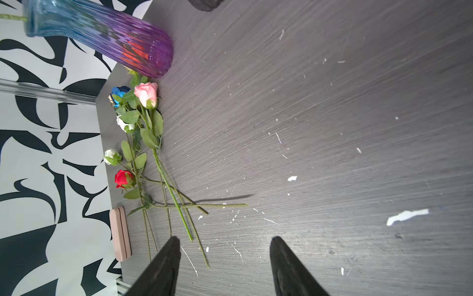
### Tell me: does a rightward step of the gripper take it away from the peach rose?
yes

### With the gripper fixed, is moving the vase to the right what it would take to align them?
yes

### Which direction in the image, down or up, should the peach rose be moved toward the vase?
up

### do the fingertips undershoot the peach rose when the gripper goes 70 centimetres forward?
no

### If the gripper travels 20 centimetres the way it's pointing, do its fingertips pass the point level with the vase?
no

